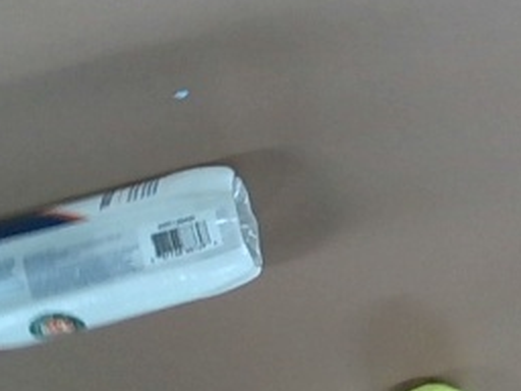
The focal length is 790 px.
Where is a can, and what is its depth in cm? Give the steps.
Location: (155, 243)
Opposite edges: (46, 208), (77, 330)
Apparent span = sqrt((77 - 46)**2 + (330 - 208)**2) = 126 px
True span ~ 7.2 cm
Depth = focal length * true span / apparent span = 790 * 7.2 / 126 = 45.1 cm
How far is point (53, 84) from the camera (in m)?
0.470
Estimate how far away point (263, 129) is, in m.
0.487
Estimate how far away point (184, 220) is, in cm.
43.0
